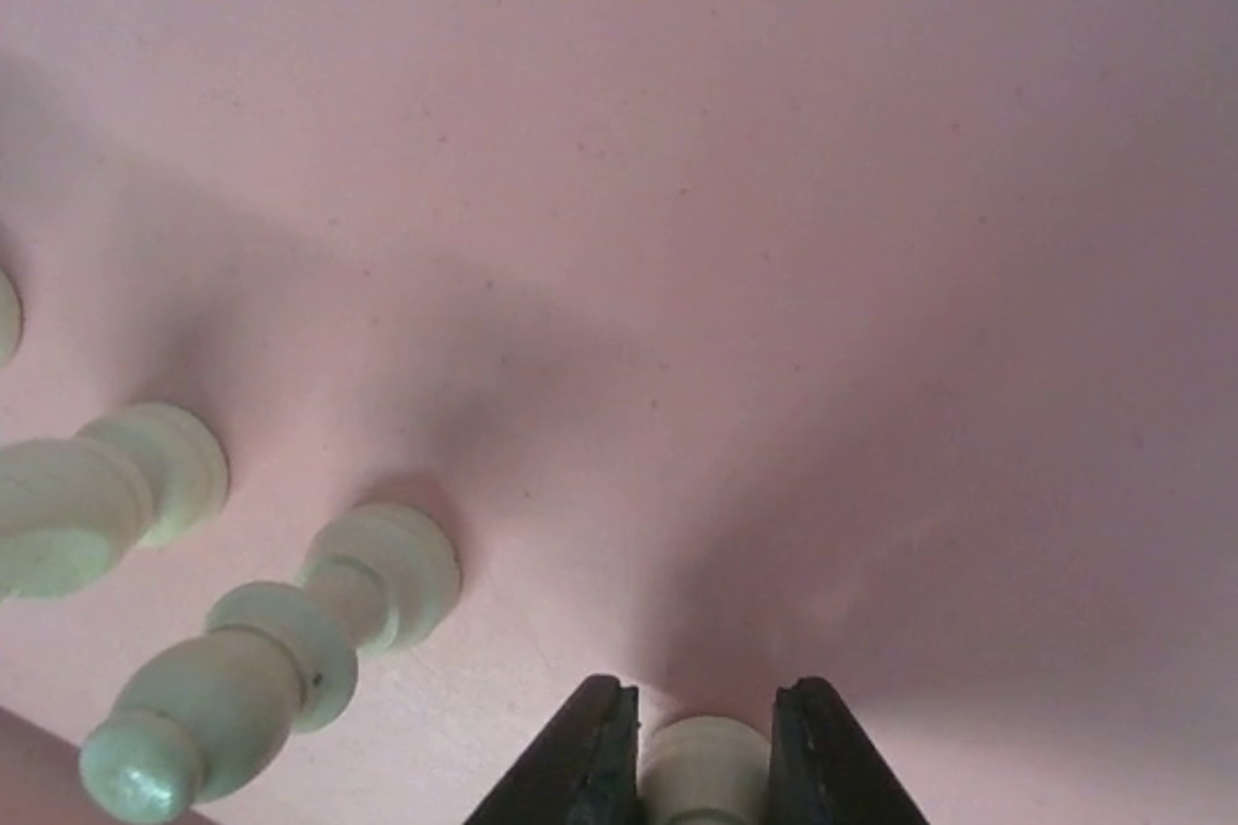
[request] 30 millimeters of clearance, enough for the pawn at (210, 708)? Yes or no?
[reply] yes
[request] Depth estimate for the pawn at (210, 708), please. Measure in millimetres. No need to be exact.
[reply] roughly 70 millimeters
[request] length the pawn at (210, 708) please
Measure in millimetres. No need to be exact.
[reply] roughly 42 millimeters
